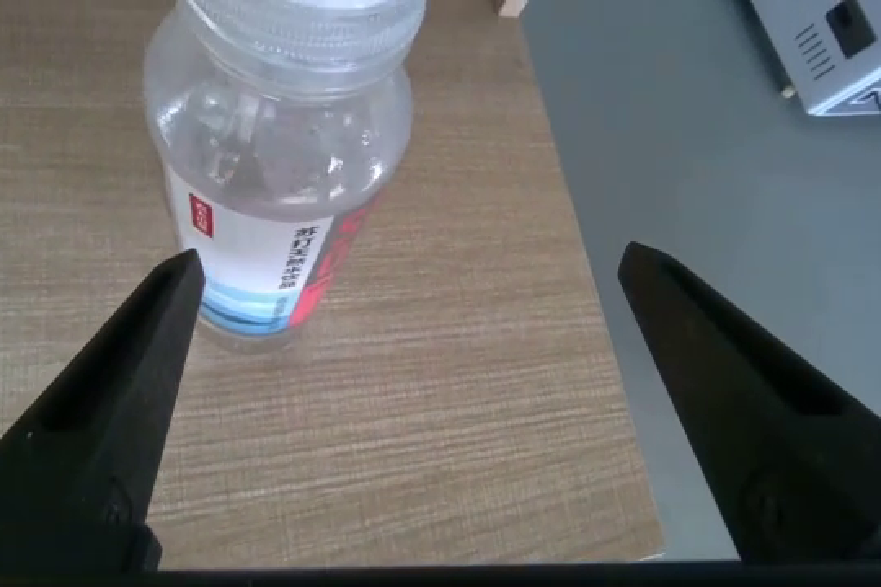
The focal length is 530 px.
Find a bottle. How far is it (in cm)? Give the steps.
Pixel: (274, 194)
Endpoints: (163, 167), (395, 167)
Span in pixels = 395 - 163 = 232 px
True span ≈ 4.7 cm
Depth = focal length * true span / span in pixels = 530 * 4.7 / 232 = 10.7 cm
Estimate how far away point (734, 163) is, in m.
1.484
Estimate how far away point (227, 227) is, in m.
0.112
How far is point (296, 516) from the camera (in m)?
0.227
